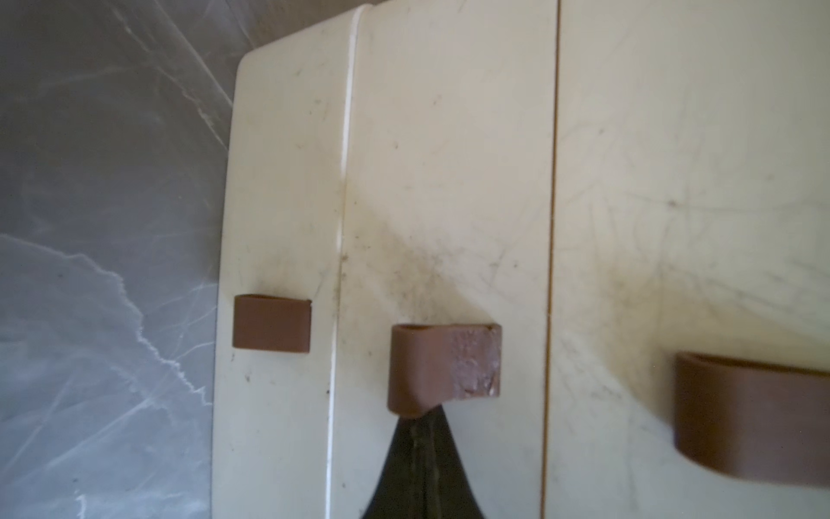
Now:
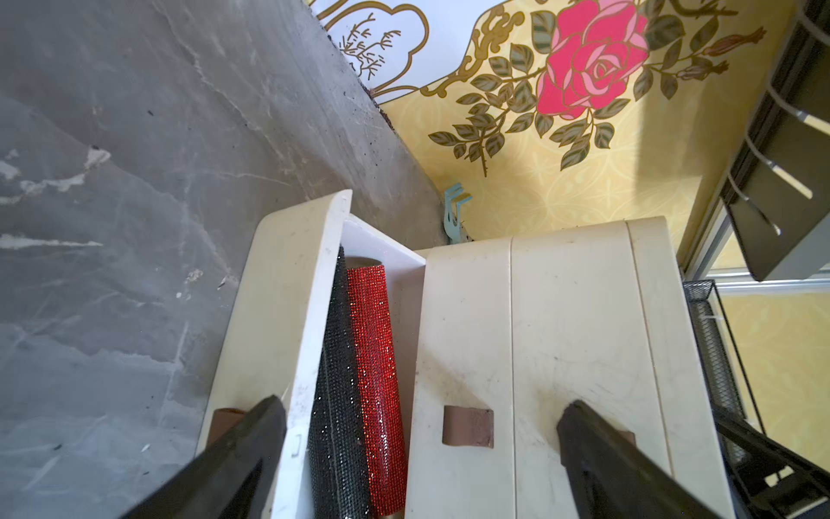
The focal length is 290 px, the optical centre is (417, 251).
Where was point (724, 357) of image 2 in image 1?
hidden
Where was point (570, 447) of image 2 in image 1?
on the gripper
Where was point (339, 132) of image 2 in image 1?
out of view
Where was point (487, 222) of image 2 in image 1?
hidden
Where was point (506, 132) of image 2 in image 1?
out of view
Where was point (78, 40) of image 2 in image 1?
out of view
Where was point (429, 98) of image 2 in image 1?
out of view
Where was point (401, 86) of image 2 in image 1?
out of view
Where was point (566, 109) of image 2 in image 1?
out of view
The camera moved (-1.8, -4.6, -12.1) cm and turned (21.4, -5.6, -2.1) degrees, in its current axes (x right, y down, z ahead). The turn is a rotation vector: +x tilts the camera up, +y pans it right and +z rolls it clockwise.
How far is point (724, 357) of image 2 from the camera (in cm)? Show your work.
Same point in image 1: hidden, so can't triangulate
Depth by eye ≈ 54.3 cm
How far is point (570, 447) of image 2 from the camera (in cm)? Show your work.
Same point in image 1: it moves with the camera, so can't triangulate
Depth by eye ≈ 9.4 cm
